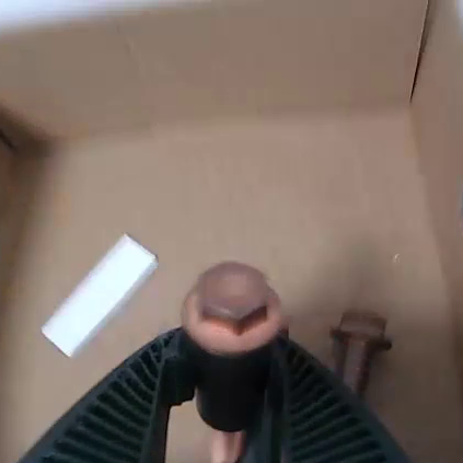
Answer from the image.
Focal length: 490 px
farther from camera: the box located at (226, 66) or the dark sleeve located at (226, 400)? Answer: That's the box.
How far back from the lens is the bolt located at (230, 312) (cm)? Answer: It's about 10.2 centimeters away.
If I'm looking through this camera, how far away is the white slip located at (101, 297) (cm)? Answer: I'd say 20.1 centimeters.
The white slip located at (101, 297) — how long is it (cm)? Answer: I'd put the white slip located at (101, 297) at 5.2 centimeters.
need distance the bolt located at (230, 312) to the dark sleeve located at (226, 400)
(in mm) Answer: Looks like 30 millimeters.
